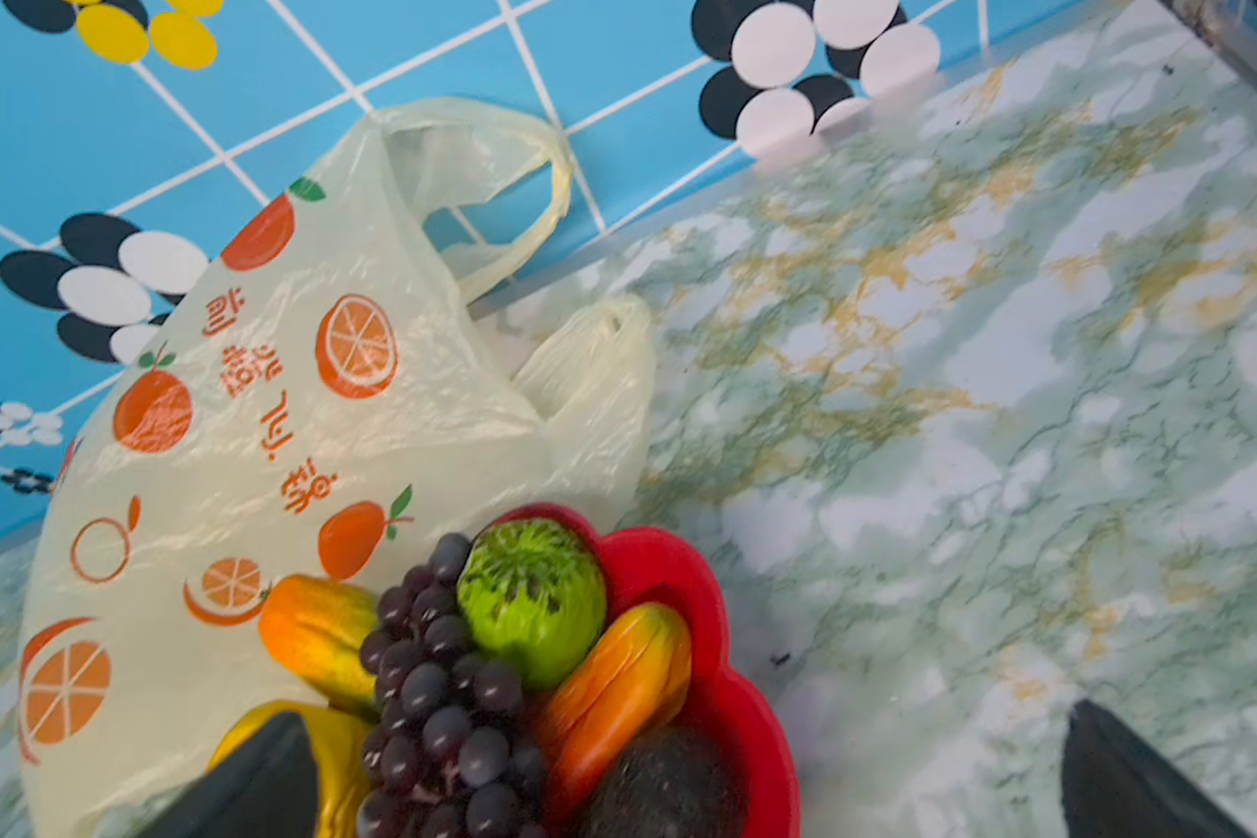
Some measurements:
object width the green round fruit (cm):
6.8
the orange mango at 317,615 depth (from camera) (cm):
34.5
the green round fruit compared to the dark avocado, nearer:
dark avocado
